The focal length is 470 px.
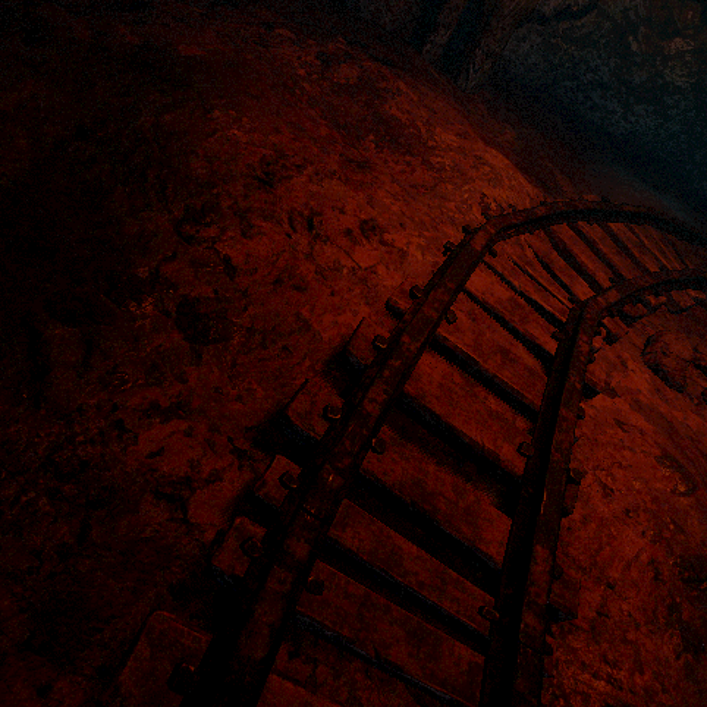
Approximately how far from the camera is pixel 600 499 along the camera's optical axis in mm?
2024

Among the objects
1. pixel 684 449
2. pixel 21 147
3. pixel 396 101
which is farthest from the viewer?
pixel 396 101

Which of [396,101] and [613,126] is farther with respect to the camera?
[613,126]

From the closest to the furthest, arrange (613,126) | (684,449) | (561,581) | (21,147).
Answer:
(561,581) → (21,147) → (684,449) → (613,126)

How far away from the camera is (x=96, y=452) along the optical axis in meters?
1.38

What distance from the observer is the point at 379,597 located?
1297 millimetres

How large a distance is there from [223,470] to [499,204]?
2.41 meters

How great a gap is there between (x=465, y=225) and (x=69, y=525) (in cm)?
232

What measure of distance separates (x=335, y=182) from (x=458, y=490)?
61.0 inches

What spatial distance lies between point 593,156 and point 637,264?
6.76 ft

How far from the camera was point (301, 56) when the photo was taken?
3.13m

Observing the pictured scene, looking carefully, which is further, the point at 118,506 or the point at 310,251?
the point at 310,251

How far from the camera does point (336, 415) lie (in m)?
1.54

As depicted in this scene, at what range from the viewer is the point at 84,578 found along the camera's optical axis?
1164mm

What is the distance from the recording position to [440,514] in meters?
1.54

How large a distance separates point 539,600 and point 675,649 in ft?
2.67

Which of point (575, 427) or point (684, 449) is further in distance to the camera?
point (684, 449)

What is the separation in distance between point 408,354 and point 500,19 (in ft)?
12.2

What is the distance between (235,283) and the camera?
187 cm

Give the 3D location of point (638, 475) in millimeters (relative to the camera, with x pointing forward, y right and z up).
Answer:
(2157, 1308, -565)

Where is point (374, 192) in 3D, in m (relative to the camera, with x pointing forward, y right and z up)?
(2.42, 0.11, 0.82)

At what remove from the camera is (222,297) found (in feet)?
5.96

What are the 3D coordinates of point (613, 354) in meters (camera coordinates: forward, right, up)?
(2.77, 1.53, -0.01)
